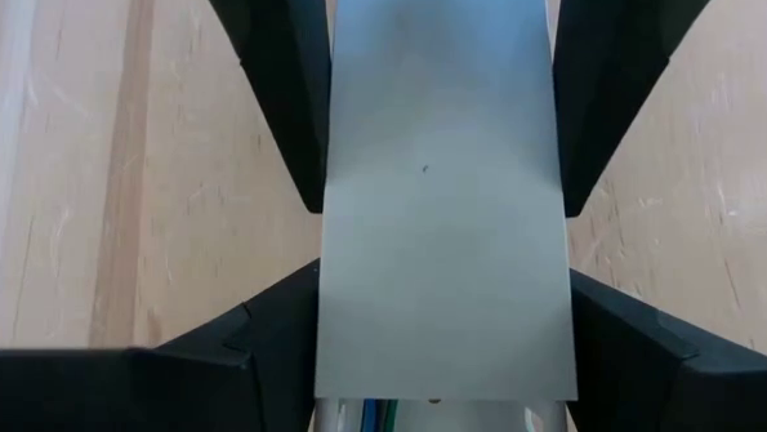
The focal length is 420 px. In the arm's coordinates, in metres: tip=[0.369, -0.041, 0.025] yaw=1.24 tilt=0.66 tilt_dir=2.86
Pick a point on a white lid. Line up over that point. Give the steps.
White lid: pixel (446, 213)
Going straight down, the gripper lands at: (436, 276)
Error right in the picture ≈ 0.001 m
Error up in the picture ≈ 0.009 m
Picture right, in the arm's axes = (cos(yaw), sin(yaw)) = (cos(1.24), sin(1.24)) = (0.325, 0.946)
Picture up, in the arm's axes = (-sin(yaw), cos(yaw)) = (-0.946, 0.325)
Move = error right × picture right + error up × picture up = 0.001 × (0.325, 0.946) + 0.009 × (-0.946, 0.325) = (-0.008, 0.004) m
New position = tip + move = (0.369, -0.041) + (-0.008, 0.004) = (0.361, -0.037) m
Length of the move = √((-0.008)² + 0.004²) = 0.009 m
Lined up before moving (within 0.02 m)? 0.009 < 0.02, so yes
